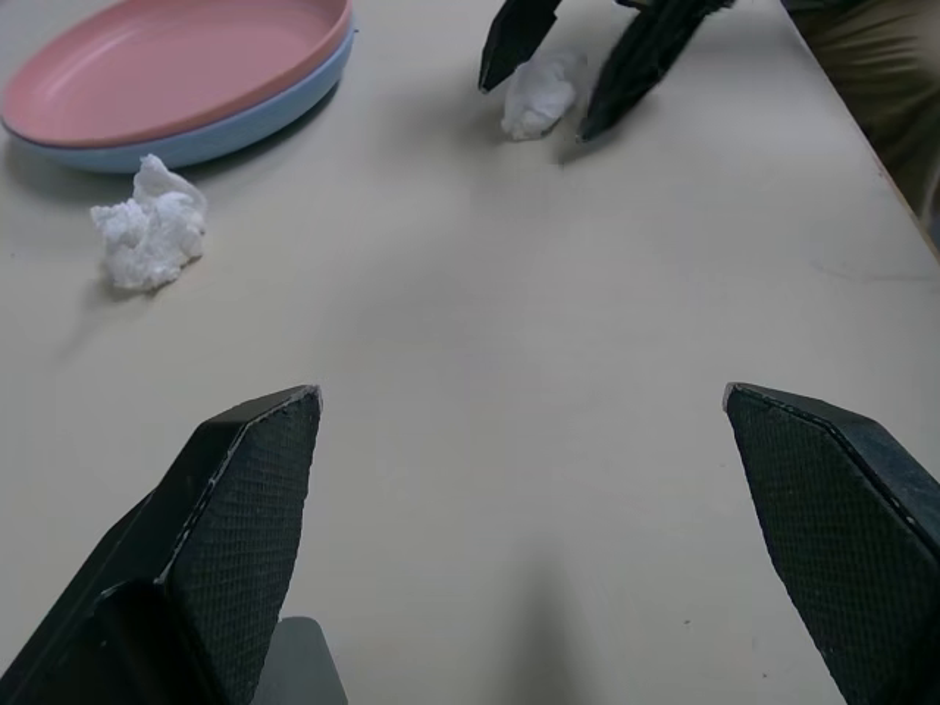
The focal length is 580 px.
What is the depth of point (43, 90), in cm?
32.3
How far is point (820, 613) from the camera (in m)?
0.074
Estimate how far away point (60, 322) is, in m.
0.231
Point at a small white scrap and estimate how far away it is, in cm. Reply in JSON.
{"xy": [154, 231], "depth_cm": 23.0}
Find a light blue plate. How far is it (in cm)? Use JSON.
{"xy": [250, 125], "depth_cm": 27.5}
